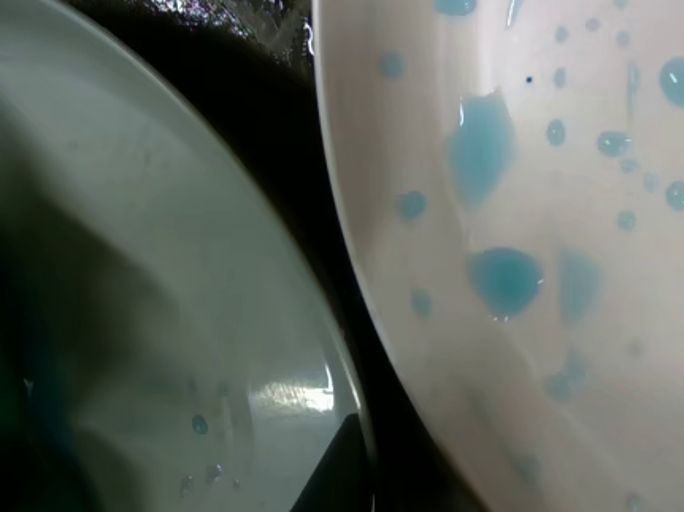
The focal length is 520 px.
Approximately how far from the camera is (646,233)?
2.89 inches

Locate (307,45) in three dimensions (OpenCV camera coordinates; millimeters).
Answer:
(-6, -35, 86)

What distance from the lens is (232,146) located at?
9.8 cm

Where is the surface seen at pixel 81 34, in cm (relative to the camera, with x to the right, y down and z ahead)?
(-4.8, -4.1, 9.8)

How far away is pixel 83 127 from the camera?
0.108 meters

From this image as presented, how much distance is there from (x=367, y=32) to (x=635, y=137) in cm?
4.1

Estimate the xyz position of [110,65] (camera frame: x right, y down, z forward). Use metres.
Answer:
(-0.044, -0.036, 0.100)

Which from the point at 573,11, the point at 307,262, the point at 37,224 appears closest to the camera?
the point at 573,11

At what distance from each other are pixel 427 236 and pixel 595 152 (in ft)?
0.091

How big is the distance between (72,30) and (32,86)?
1.9 centimetres

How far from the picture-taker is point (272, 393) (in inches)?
4.11

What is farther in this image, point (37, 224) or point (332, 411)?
point (37, 224)

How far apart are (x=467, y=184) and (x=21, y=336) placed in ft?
0.383

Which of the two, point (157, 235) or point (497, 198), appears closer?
point (497, 198)

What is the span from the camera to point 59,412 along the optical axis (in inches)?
5.22

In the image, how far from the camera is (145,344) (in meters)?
0.116

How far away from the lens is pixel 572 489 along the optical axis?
78 mm

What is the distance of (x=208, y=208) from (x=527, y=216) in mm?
59

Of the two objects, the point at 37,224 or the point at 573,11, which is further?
the point at 37,224

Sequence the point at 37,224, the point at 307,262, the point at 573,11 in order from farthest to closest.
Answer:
the point at 37,224, the point at 307,262, the point at 573,11

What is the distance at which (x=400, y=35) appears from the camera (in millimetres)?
73

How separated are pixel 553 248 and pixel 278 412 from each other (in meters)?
0.062

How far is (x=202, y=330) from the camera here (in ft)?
0.355
